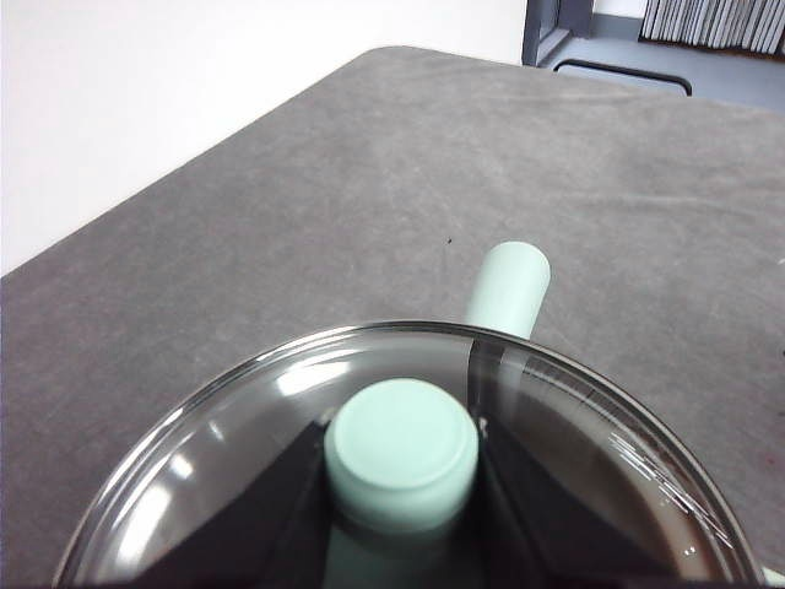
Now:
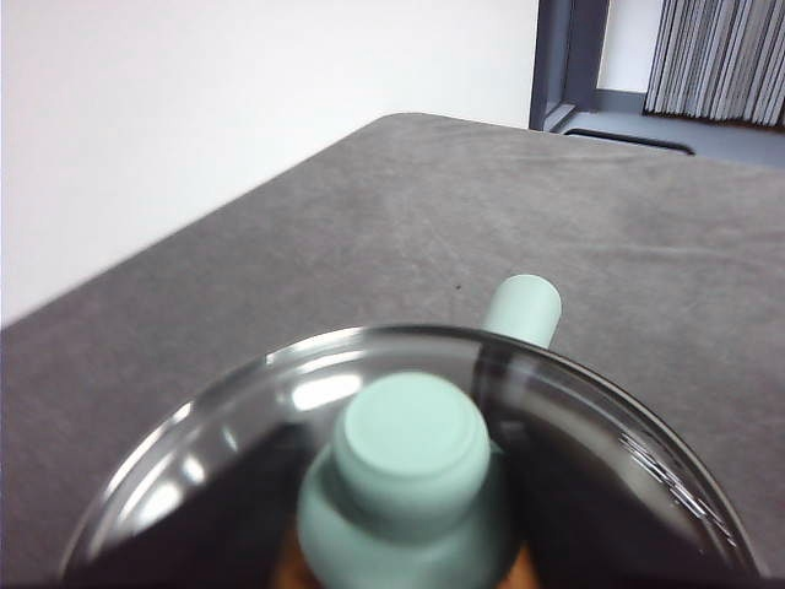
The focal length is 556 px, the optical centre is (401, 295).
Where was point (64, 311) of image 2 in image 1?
[47, 269]
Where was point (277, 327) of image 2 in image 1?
[268, 284]
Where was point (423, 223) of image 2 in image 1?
[414, 172]
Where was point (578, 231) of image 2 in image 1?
[572, 179]
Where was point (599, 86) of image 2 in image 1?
[595, 9]
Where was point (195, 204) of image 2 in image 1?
[176, 152]
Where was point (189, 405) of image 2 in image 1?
[181, 410]
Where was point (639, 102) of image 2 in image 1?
[636, 28]
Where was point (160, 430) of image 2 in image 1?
[153, 434]
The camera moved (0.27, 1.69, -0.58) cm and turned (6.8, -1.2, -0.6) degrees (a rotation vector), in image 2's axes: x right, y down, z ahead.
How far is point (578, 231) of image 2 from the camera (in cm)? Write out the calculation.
Same point in image 1: (572, 179)
Lens distortion: small
Without the rotation = (572, 179) rotated by (-6.8, 1.2, 0.6) degrees = (583, 248)
Disparity in y = 248 − 231 = 17 px
Pixels from centre = 248 − 295 = -47 px
Depth = (focal length × move down − pixels from centre × move ahead) ÷ disparity = (556 × 1.69 − (-47) × (-0.58)) ÷ 17 = (939.64 − 27.26) ÷ 17 = 912.38 ÷ 17 = 53.7 cm
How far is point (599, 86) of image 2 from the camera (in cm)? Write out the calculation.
Same point in image 1: (595, 9)
Lens distortion: small
Without the rotation = (595, 9) rotated by (-6.8, 1.2, 0.6) degrees = (600, 88)
Disparity in y = 88 − 86 = 2 px, too small to triangulate
Estimated depth ≈ 303.5 cm
